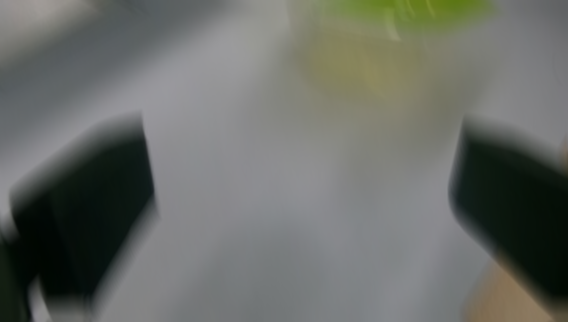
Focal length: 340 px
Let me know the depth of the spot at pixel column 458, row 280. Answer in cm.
Roughly 13.4 centimeters from the viewpoint.
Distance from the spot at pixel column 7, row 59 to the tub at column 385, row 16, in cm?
About 18.8 centimeters, straight-line.
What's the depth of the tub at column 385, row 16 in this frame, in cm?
Roughly 11.8 centimeters from the viewpoint.
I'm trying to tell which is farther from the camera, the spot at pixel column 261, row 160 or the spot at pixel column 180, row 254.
the spot at pixel column 261, row 160
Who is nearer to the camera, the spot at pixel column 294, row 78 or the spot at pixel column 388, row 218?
the spot at pixel column 388, row 218
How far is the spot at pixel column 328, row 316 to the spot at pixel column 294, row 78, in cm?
~11.8 centimeters
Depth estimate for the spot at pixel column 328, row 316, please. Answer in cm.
Approximately 12.8 centimeters.
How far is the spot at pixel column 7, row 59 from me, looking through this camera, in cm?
Its depth is about 17.4 centimeters.
